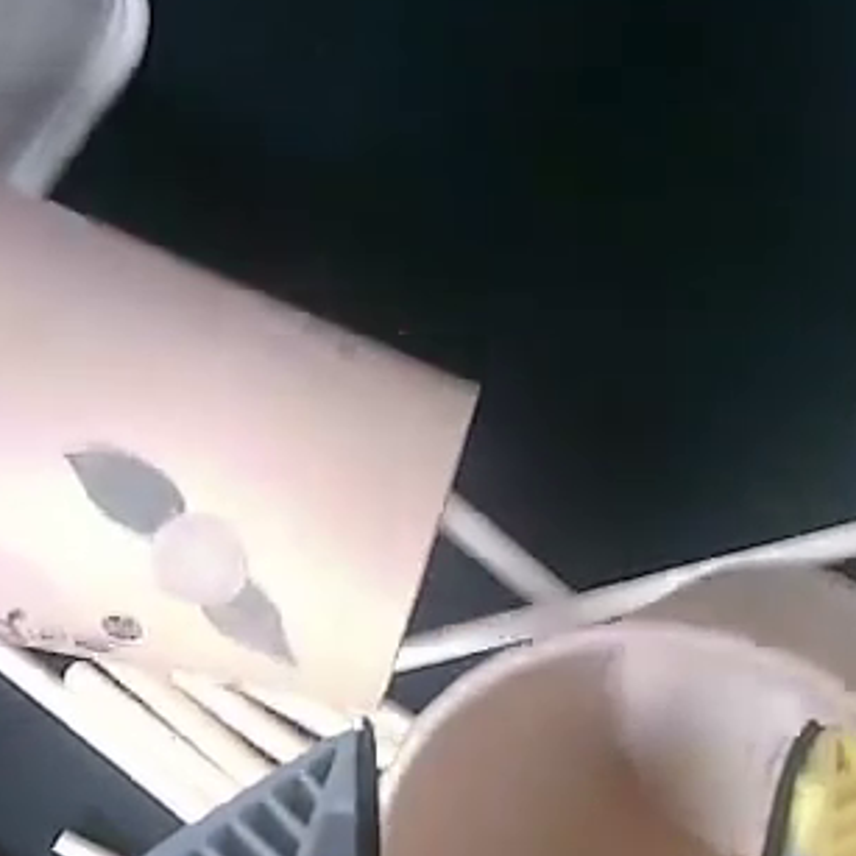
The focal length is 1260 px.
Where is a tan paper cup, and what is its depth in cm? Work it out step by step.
Pixel: (26, 433)
Edge pixels: (34, 644), (155, 253)
Size in the image = √((155 - 34)² + (644 - 253)²) = 409 px
Actual size ≈ 5.5 cm
Depth = focal length × actual size / size in the image = 1260 × 5.5 / 409 = 16.9 cm
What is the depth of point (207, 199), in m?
0.236
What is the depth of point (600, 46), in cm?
23.0
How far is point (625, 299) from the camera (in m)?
0.231
